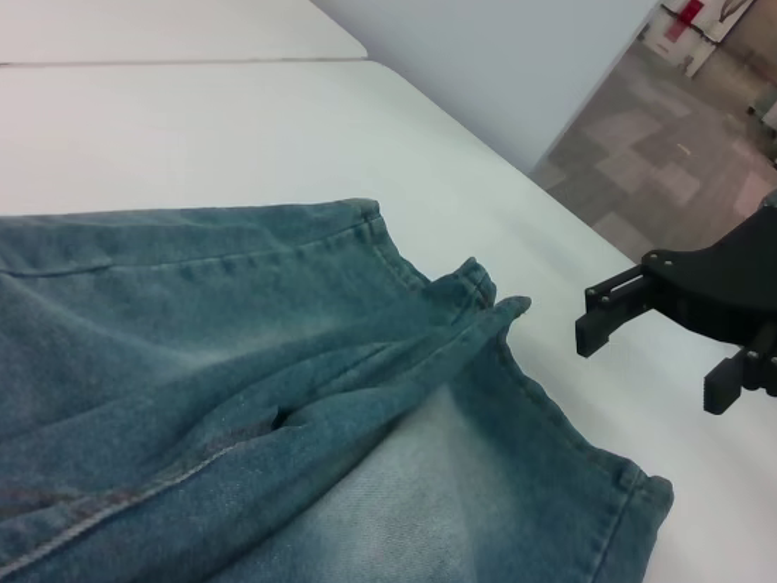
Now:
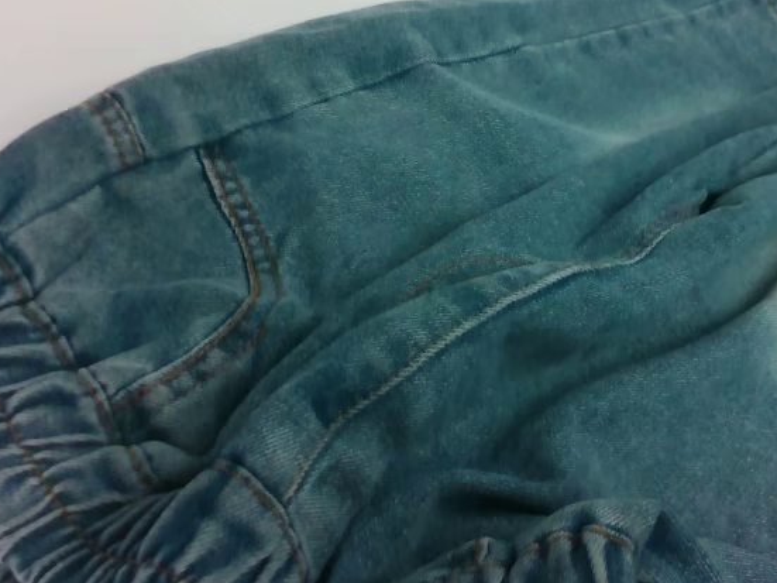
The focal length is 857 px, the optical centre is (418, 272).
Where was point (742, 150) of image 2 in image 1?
[324, 368]
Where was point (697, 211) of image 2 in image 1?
[267, 428]
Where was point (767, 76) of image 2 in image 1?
[368, 305]
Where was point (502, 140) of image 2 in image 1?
[69, 359]
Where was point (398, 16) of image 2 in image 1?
out of view
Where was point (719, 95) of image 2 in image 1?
[321, 320]
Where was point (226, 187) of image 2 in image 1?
out of view
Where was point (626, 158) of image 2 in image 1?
[207, 377]
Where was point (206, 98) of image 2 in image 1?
out of view
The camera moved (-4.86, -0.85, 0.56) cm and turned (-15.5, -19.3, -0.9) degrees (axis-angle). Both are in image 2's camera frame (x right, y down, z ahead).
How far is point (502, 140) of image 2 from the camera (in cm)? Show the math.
Same point in image 1: (69, 359)
Lens distortion: small
With the camera's turn undone = (69, 359) rotated by (15.5, 19.3, 0.9) degrees = (376, 122)
Parallax in x = 376 - 502 = -126 px
Pixels from centre = 376 - 418 = -42 px
Depth = (focal length * move right - pixels from centre * move ahead) / parallax = (857 * (-4.86) - (-42) * 0.56) / (-126) = (-4165.02 - (-23.52)) / (-126) = -4141.5 / (-126) = 32.9 cm
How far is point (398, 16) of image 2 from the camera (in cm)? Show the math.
Same point in image 1: out of view, so can't triangulate
Depth: about 34.2 cm
